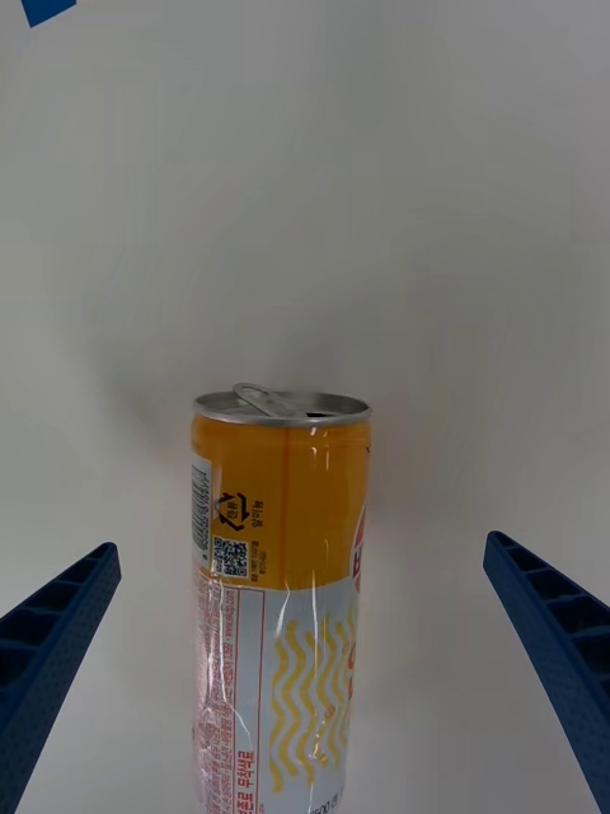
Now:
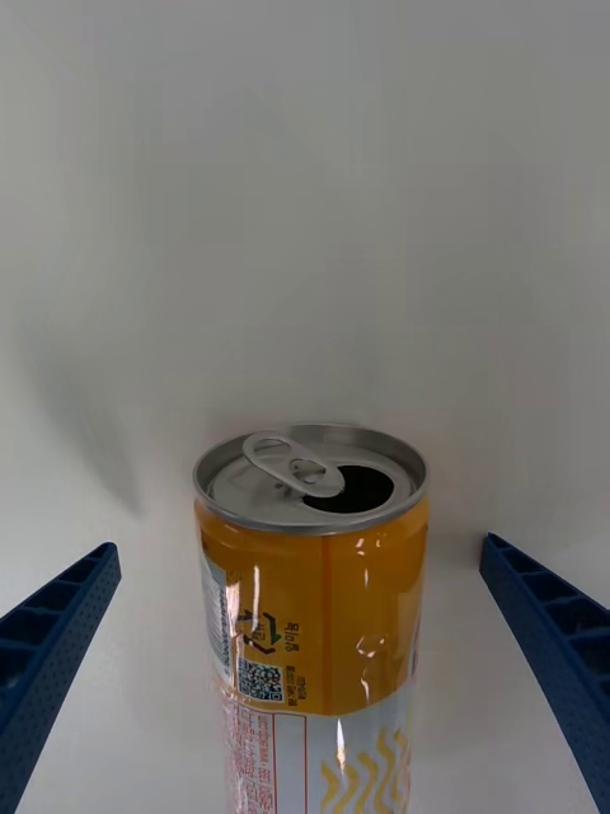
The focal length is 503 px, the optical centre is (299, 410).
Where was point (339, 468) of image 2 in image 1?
[304, 413]
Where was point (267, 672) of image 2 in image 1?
[237, 547]
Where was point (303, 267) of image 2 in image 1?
[288, 264]
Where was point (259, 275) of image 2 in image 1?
[255, 268]
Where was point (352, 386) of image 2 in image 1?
[321, 357]
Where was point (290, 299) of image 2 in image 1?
[277, 287]
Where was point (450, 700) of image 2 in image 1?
[396, 647]
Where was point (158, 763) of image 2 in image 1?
[129, 717]
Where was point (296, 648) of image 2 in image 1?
[260, 524]
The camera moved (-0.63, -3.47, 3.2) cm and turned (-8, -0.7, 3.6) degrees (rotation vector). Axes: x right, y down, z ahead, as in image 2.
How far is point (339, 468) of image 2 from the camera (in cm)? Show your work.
Same point in image 1: (304, 413)
Lens distortion: small
With the camera's turn undone = (304, 413) rotated by (8, 0.7, -3.6) degrees = (308, 342)
Shift in y = 342 − 468 = -126 px
Pixels from centre = 342 − 410 = -68 px
Depth = (focal length × move down − pixels from centre × move ahead) ÷ shift = (503 × (-3.47) − (-68) × 3.2) ÷ (-126) = (-1745.41 − (-217.6)) ÷ (-126) = -1527.81 ÷ (-126) = 12.1 cm
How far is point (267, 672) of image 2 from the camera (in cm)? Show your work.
Same point in image 1: (237, 547)
Lens distortion: small
With the camera's turn undone = (237, 547) rotated by (8, 0.7, -3.6) degrees = (251, 477)
Shift in y = 477 − 672 = -195 px
Pixels from centre = 477 − 410 = 67 px
Depth = (focal length × move down − pixels from centre × move ahead) ÷ shift = (503 × (-3.47) − 67 × 3.2) ÷ (-195) = (-1745.41 − 214.4) ÷ (-195) = -1959.81 ÷ (-195) = 10.1 cm
